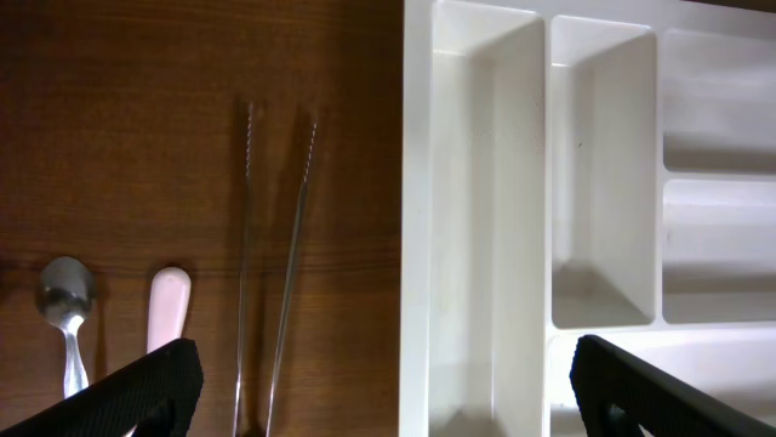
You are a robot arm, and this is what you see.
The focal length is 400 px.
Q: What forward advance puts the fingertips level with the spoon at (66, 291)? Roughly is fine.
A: Roughly 117 millimetres.
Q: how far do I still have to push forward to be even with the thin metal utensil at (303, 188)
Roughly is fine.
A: Roughly 172 millimetres.
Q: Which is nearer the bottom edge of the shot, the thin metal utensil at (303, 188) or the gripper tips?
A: The gripper tips.
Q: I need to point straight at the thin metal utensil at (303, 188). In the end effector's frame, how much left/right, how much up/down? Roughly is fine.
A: 56 millimetres to the left and 24 millimetres down.
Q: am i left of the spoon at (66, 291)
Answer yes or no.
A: No.
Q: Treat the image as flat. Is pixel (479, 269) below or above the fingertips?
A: Above.
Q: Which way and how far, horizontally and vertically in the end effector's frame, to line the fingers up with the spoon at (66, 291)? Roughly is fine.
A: 190 millimetres to the left and 67 millimetres down.
